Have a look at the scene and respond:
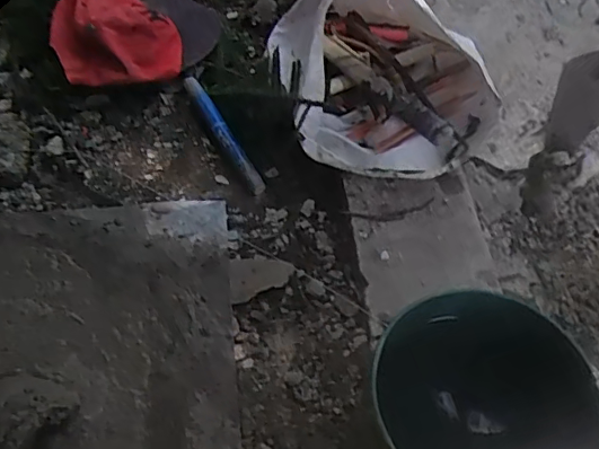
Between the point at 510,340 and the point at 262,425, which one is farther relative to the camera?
the point at 262,425

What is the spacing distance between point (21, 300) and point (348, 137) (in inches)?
18.17

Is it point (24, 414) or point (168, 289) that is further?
point (168, 289)

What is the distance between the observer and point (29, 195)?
0.856 m

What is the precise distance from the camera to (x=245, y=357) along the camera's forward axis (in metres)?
0.729

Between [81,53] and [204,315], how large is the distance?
17.45 inches

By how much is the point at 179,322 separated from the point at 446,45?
586mm

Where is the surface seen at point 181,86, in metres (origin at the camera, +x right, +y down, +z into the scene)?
(-0.181, -0.211, 0.964)

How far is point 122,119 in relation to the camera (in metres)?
0.942

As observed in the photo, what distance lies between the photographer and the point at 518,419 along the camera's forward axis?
1.610 feet

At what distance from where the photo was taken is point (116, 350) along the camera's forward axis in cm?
72.0

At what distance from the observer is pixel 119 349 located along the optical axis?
72.1 centimetres

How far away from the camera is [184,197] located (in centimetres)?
84.1

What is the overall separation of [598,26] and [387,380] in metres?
1.280

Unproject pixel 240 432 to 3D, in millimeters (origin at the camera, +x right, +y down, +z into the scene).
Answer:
(-63, 224, 683)

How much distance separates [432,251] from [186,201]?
12.69 inches

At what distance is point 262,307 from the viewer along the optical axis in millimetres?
769

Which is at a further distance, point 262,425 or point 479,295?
point 262,425

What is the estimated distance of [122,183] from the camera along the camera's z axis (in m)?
0.871

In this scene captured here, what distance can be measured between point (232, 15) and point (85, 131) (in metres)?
0.359

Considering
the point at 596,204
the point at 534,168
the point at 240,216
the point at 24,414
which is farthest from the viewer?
the point at 596,204

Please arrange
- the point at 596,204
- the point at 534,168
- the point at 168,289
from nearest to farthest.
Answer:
the point at 534,168 → the point at 168,289 → the point at 596,204

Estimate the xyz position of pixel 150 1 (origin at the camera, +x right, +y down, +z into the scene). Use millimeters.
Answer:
(-250, -374, 1057)
